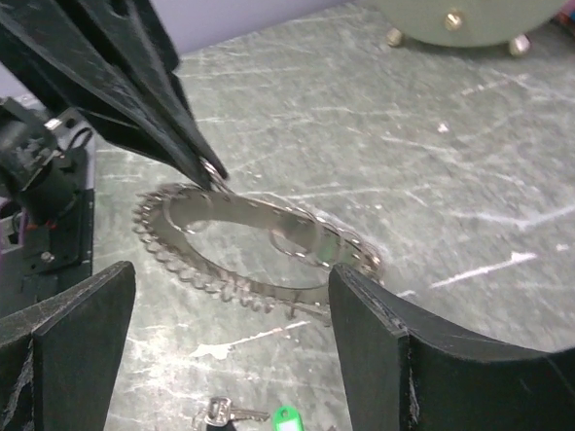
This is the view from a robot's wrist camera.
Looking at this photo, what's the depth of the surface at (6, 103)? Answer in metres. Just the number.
0.400
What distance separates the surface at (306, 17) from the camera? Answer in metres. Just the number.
0.696
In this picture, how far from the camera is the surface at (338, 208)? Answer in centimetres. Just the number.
46.3
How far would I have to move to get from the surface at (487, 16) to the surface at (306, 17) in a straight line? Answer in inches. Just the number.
11.2
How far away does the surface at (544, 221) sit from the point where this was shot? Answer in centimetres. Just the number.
42.3
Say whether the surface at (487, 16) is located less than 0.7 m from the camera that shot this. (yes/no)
yes
